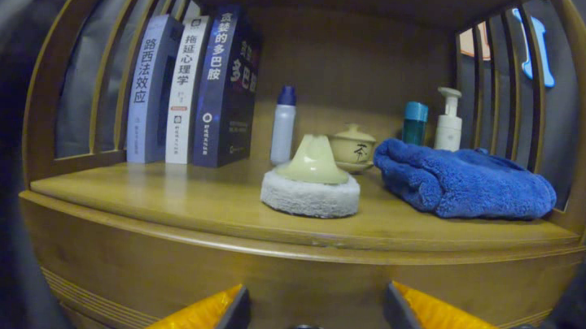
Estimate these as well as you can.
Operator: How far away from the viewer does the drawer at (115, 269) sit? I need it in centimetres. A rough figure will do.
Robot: 14
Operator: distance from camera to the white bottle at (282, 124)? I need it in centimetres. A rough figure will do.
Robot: 40
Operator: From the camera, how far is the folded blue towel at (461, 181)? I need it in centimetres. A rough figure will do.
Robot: 18
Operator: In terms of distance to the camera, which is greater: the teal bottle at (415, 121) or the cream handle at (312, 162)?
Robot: teal bottle
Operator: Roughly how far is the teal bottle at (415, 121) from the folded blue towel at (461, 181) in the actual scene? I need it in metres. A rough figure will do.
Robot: 0.24
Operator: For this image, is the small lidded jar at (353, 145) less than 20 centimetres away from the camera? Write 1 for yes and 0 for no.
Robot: 0
